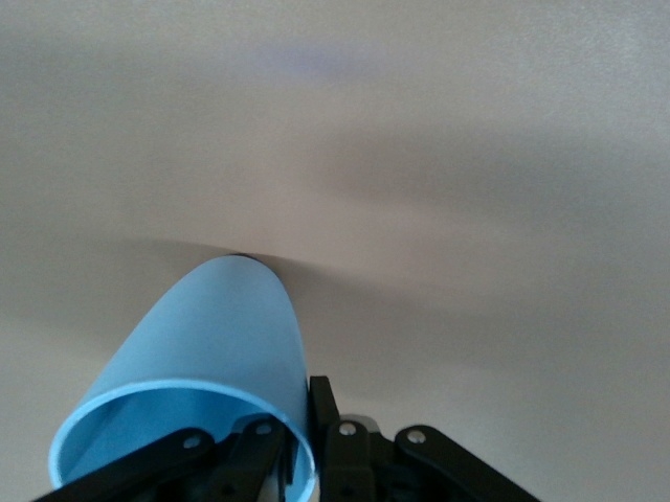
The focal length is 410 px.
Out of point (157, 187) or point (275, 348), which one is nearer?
point (275, 348)

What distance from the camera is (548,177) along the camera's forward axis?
0.19m

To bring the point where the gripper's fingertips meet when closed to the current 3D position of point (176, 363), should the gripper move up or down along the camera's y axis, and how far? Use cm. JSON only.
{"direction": "up", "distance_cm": 2.7}

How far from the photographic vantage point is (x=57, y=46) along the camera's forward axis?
17.0 cm

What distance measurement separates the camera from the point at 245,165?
0.625 ft

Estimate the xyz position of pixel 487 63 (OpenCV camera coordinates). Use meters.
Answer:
(0.063, -0.080, 0.169)

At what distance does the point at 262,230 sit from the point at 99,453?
0.371ft

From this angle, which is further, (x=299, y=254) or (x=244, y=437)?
(x=299, y=254)

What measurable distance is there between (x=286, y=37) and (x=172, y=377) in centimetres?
13.8

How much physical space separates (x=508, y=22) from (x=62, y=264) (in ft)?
0.80

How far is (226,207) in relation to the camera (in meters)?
0.20

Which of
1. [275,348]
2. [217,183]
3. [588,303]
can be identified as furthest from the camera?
[588,303]

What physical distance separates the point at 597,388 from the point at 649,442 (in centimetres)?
6.4

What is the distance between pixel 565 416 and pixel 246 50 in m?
0.28

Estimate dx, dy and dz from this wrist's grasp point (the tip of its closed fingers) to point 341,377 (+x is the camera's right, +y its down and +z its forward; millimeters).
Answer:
(13, 15, 81)

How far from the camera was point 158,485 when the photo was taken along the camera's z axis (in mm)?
100

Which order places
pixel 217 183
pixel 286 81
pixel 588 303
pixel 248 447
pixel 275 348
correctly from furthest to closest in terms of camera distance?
pixel 588 303
pixel 217 183
pixel 286 81
pixel 275 348
pixel 248 447

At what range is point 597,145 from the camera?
0.18m

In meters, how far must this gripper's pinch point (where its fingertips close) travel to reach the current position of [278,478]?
0.05

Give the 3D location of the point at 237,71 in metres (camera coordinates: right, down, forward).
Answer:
(-0.043, -0.078, 0.173)

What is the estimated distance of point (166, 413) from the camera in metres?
0.17

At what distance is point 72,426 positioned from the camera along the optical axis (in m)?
0.12

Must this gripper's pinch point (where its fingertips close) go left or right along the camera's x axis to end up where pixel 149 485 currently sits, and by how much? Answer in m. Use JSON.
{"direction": "left", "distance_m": 0.035}

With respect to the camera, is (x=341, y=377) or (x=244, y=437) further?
(x=341, y=377)

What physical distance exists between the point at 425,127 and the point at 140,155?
0.13 meters

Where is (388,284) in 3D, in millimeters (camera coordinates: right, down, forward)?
(27, 17, 216)

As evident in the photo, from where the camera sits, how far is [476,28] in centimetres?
16.4
